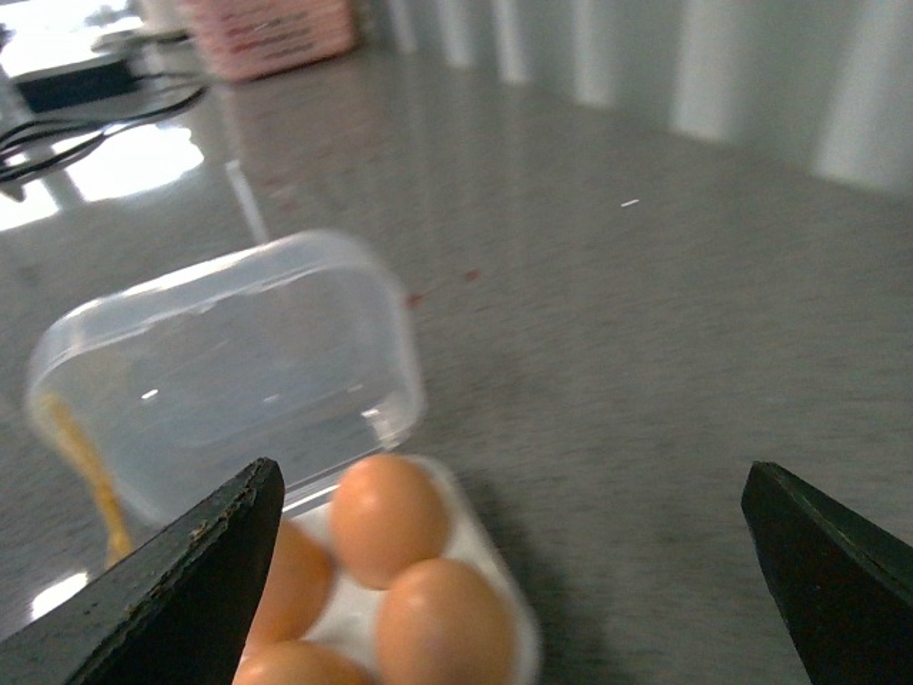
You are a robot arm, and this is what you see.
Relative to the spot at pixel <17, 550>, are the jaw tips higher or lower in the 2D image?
Higher.
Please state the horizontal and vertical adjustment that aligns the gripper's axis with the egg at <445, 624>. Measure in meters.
0.011 m to the left / 0.066 m down.
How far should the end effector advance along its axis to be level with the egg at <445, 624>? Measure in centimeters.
1.6 cm.
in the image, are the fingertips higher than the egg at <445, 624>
Yes.
